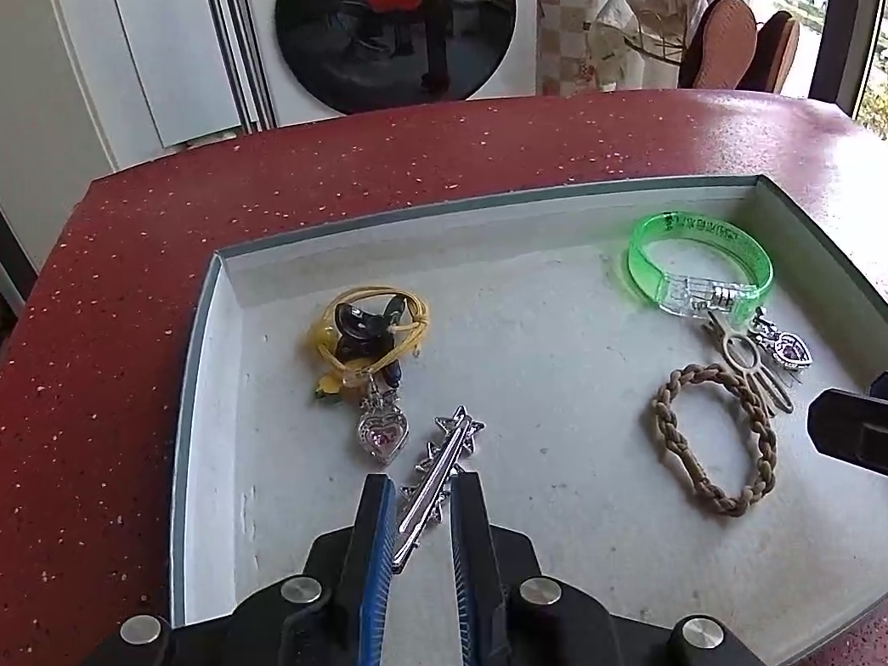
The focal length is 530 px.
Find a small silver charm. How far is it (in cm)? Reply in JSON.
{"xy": [383, 427], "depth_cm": 18.5}
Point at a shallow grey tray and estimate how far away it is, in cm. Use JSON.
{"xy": [539, 343], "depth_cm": 21.0}
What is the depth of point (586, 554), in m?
0.15
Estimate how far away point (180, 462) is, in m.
0.15
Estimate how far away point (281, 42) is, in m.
0.90
